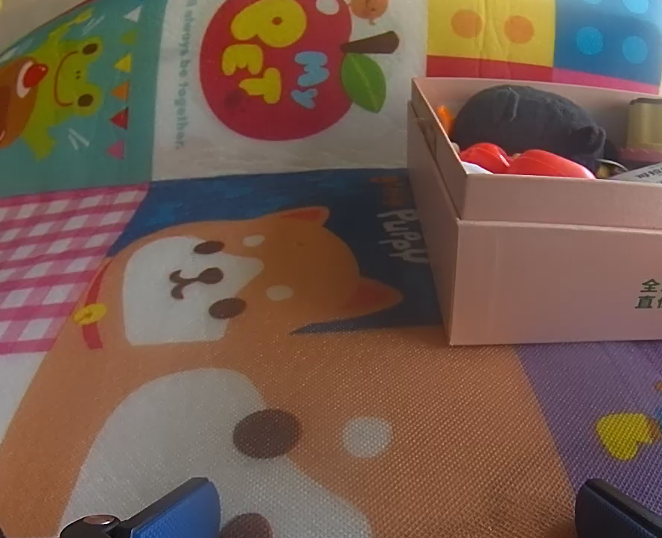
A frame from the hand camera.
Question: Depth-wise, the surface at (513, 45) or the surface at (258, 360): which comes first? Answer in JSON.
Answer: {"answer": "surface at (258, 360)"}

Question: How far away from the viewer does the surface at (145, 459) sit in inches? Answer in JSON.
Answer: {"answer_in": 6.6}

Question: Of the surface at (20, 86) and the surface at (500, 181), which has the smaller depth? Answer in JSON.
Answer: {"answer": "surface at (500, 181)"}

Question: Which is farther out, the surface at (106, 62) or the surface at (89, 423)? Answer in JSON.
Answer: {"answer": "surface at (106, 62)"}

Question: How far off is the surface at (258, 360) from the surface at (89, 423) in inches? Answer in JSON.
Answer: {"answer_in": 2.7}

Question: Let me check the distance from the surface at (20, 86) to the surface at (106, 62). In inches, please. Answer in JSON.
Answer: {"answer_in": 3.3}

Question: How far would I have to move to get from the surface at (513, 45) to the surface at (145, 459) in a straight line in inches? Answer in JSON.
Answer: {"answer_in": 14.7}

